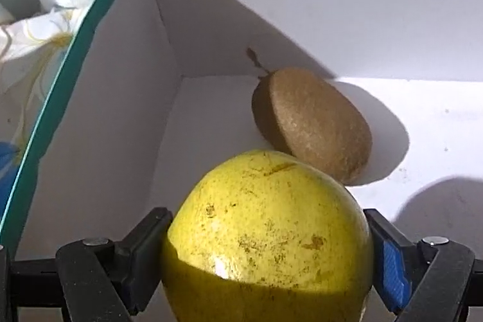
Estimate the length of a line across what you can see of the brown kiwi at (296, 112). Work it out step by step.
Actual span ≈ 6.8 cm
Edges: (253, 90), (370, 150)
Span in pixels = sqrt((370 - 253)^2 + (150 - 90)^2) = 131 px
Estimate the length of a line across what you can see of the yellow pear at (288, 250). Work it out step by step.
Actual span ≈ 5.2 cm
Edges: (161, 250), (372, 250)
Span in pixels = 372 - 161 = 211 px
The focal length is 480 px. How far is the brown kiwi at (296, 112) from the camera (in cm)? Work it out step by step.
Distance from the camera = focal length * actual span / span in pixels = 480 * 6.8 / 131 = 24.9 cm
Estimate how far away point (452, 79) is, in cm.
28.3
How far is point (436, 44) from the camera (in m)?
0.26
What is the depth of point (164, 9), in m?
0.26
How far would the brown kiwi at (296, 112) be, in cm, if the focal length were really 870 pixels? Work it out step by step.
Distance from the camera = focal length * actual span / span in pixels = 870 * 6.8 / 131 = 45.2 cm
